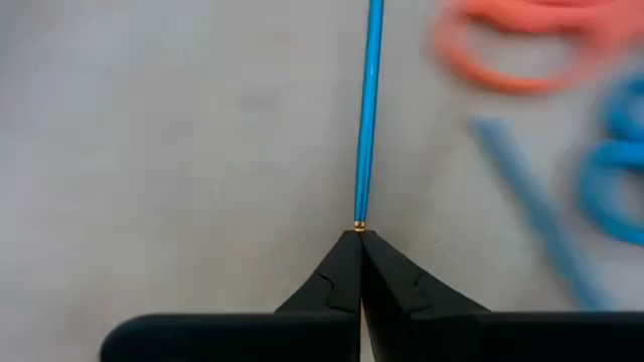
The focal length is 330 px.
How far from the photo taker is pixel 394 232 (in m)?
0.12

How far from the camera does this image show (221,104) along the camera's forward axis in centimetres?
11.9

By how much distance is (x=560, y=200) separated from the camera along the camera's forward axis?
0.367 feet

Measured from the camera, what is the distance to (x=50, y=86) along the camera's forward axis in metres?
0.12

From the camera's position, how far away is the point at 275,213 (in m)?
0.12

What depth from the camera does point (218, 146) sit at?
0.12 m

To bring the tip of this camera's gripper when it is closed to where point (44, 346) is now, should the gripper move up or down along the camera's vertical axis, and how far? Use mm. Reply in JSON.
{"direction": "down", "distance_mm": 43}

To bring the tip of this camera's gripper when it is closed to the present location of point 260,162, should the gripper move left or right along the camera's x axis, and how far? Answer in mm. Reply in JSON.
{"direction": "left", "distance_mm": 33}

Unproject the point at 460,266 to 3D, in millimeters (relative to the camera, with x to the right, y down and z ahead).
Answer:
(48, 29, 114)

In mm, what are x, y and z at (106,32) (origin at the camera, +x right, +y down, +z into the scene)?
(-82, -57, 121)

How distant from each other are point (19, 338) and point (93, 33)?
120mm

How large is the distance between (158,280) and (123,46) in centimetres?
8.9

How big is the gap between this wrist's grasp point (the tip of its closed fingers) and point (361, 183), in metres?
0.02

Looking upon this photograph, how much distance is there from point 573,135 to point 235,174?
0.391ft

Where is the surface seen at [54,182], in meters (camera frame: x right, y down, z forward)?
(-0.103, -0.001, 0.123)

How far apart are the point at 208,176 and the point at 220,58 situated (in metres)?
0.04

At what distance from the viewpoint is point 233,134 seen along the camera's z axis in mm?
119

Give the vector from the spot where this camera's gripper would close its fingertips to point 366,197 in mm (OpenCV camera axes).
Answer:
(5, -14, 6)

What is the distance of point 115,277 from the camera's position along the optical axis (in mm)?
122

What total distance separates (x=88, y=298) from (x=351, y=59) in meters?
0.13

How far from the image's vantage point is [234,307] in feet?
0.39

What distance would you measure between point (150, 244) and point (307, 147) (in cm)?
6.9
